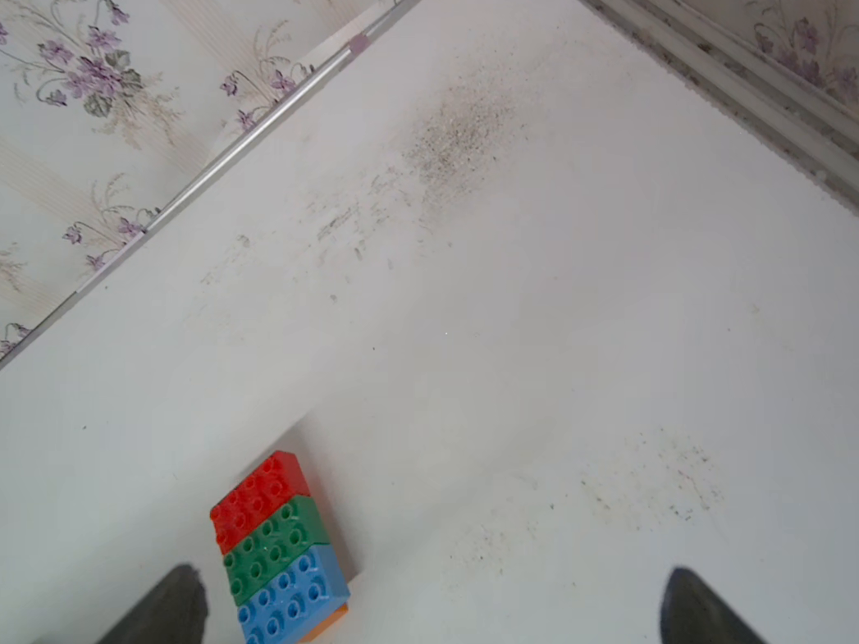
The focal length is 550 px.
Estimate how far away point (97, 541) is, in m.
0.456
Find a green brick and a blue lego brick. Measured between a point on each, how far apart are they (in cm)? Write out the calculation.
Green brick: pixel (291, 530), depth ≈ 33.6 cm
Blue lego brick: pixel (302, 596), depth ≈ 32.1 cm
Offset in the image plane ≈ 3.1 cm
Depth offset = 33.6 - 32.1 = 1.5 cm
Straight-line distance = √(offset in the image plane² + depth offset²) = √(3.1² + 1.5²) = 3.4 cm
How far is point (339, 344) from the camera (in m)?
0.427
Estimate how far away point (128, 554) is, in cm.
43.7
